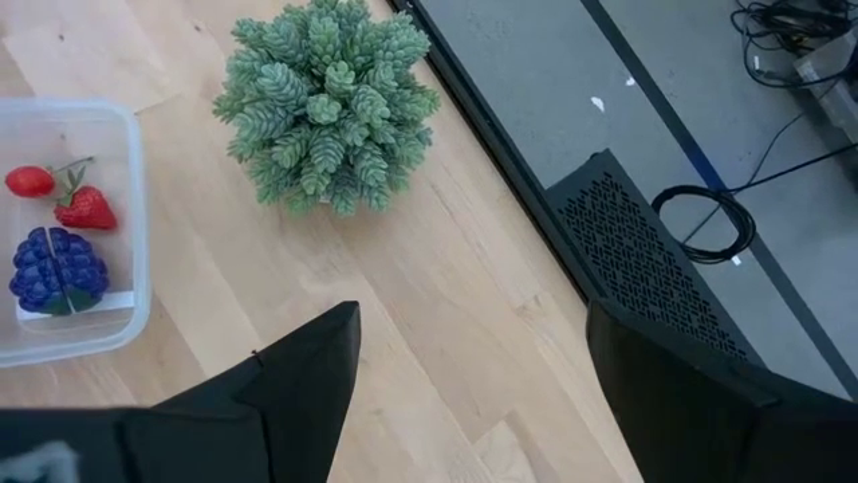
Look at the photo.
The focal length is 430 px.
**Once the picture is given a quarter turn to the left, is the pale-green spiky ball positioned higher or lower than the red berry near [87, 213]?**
Higher

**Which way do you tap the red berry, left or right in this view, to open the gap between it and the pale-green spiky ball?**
Left

